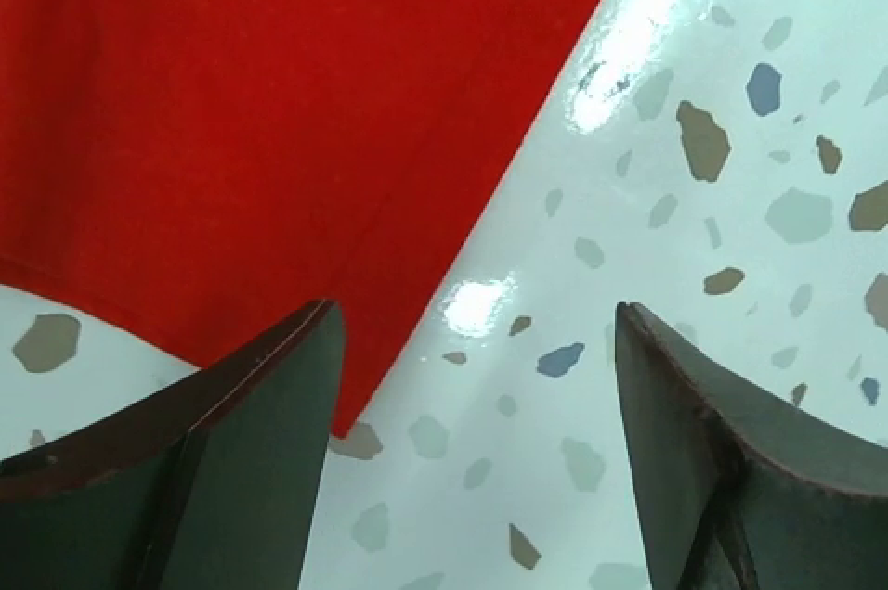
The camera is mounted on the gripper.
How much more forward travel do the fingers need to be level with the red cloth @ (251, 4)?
Along where the gripper points, the separation between its tips and the red cloth @ (251, 4) is 8.4 centimetres.
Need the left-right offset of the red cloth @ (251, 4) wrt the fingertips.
To be in line with the red cloth @ (251, 4), the fingertips should slide 6.1 centimetres left.
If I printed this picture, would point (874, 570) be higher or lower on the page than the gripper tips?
Point (874, 570) is lower in the picture.
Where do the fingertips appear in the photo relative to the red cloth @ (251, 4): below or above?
In the photo, the fingertips are below the red cloth @ (251, 4).
